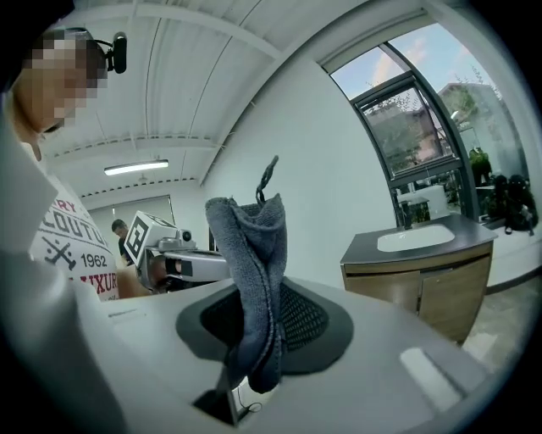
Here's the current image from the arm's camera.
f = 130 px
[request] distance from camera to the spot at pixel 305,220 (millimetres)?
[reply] roughly 1336 mm
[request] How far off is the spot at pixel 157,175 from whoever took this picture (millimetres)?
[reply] roughly 2618 mm
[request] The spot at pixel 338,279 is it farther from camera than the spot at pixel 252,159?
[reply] no
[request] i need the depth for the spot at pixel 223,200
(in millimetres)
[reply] roughly 90 mm
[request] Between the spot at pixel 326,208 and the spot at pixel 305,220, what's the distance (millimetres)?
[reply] roughly 280 mm
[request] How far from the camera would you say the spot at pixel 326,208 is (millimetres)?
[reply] roughly 1138 mm
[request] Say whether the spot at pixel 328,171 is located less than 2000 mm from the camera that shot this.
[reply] yes
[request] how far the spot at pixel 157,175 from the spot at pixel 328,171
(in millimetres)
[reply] roughly 3758 mm
